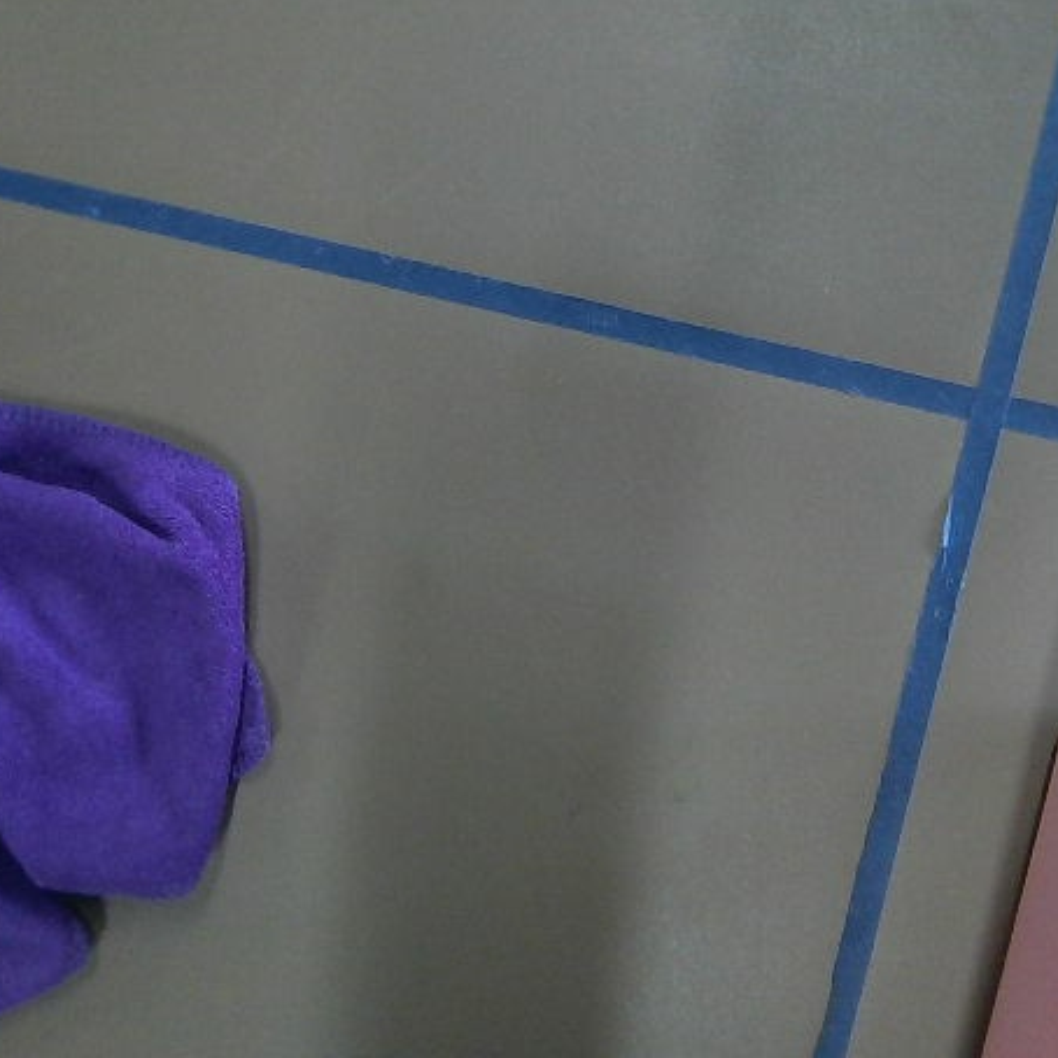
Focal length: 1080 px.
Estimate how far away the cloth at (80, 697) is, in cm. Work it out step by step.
Real size ~ 17.3 cm
Opposite edges: (80, 418), (80, 965)
Size in pixels = 965 - 418 = 547 px
Distance = focal length * real size / size in pixels = 1080 * 17.3 / 547 = 34.2 cm
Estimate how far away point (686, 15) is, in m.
0.332
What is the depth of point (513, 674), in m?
0.336
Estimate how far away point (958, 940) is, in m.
0.327
